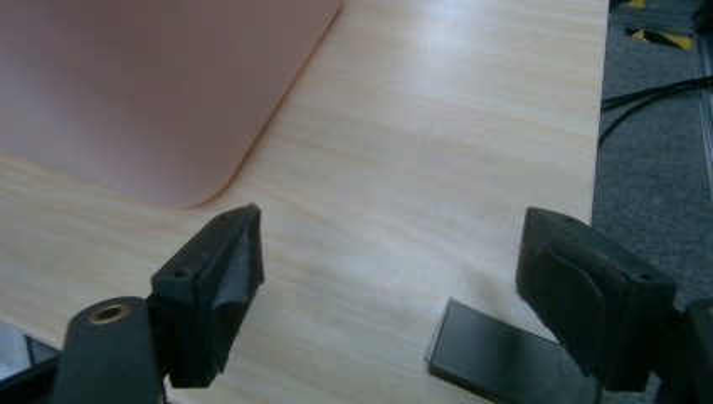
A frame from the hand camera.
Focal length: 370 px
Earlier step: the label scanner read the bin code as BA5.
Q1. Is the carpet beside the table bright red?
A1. No, the carpet beside the table is grey, not red.

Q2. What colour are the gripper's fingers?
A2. The gripper's fingers are black.

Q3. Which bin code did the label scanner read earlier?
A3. Bin code BA5

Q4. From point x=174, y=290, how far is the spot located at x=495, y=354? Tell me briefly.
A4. I'd say 84 mm.

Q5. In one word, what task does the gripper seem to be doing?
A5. Grasping

